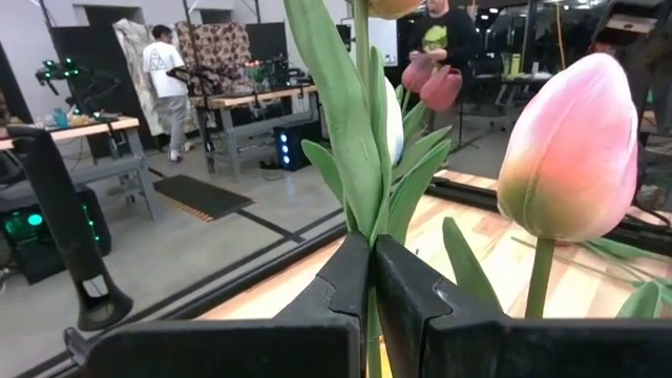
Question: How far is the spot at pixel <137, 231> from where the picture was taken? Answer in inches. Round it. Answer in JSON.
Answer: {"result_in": 107}

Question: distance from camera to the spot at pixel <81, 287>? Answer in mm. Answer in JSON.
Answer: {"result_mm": 1785}

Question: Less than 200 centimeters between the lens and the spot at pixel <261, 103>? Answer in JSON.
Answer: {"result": false}

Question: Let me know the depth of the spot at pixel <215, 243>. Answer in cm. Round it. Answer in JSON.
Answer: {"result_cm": 245}

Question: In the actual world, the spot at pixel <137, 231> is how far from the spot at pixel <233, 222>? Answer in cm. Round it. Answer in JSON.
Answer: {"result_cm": 77}

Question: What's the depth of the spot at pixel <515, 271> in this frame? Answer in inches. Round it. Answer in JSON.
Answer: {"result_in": 21}

